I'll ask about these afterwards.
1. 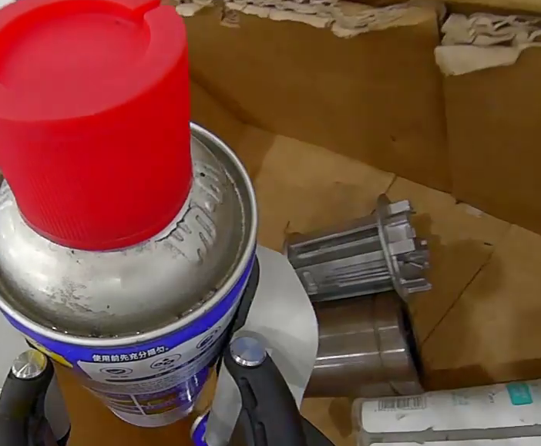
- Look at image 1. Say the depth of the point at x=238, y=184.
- 8.5 cm
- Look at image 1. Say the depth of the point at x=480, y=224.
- 22.5 cm
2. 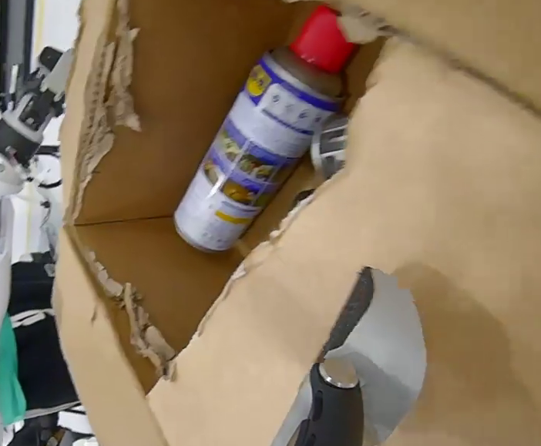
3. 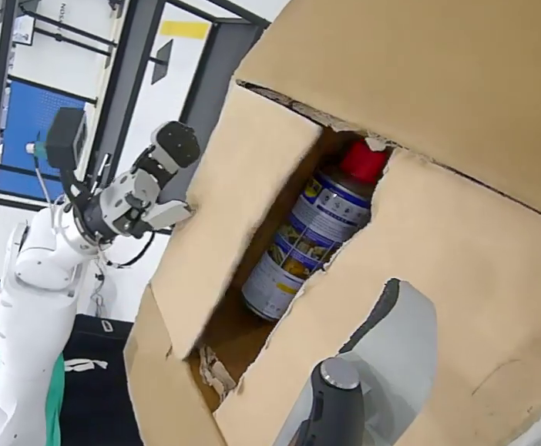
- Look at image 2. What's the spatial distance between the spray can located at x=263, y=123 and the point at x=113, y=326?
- 17.8 cm
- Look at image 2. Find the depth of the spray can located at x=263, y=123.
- 27.1 cm
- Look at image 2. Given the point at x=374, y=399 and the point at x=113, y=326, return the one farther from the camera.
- the point at x=113, y=326
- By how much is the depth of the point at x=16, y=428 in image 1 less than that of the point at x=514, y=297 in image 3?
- 10.0 cm
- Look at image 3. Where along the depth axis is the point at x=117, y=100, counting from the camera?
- 132.8 cm
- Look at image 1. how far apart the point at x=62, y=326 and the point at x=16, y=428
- 2.4 cm
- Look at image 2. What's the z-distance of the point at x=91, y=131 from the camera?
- 24.4 cm
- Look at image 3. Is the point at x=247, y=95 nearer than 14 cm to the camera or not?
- no
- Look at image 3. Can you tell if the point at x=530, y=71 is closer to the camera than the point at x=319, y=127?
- yes
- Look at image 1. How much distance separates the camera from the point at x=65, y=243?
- 6.2 cm
